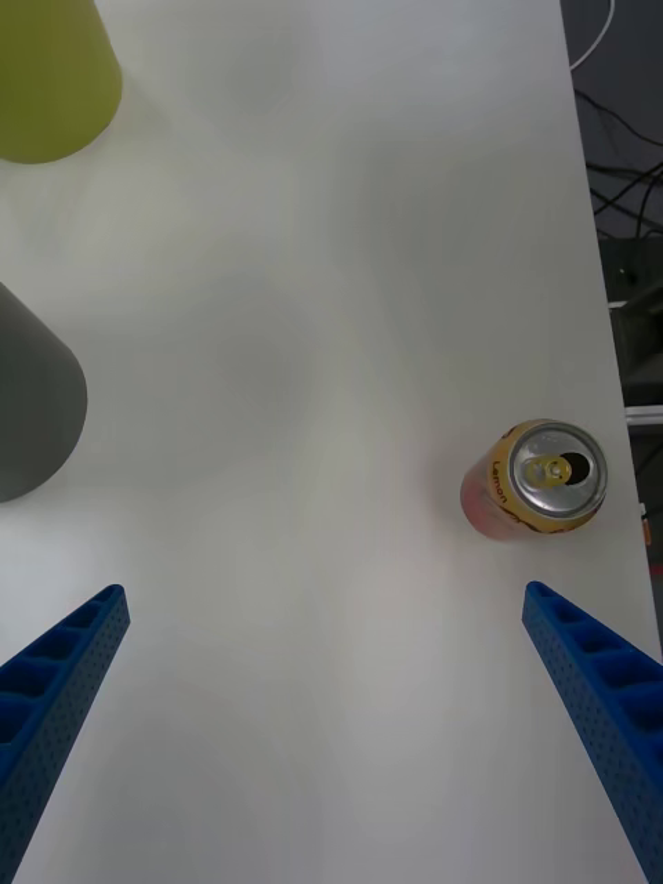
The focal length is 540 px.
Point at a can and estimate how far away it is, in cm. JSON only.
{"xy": [532, 477], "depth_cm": 29.2}
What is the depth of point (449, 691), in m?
0.385
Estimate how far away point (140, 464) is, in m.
0.440
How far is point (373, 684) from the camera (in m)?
0.389
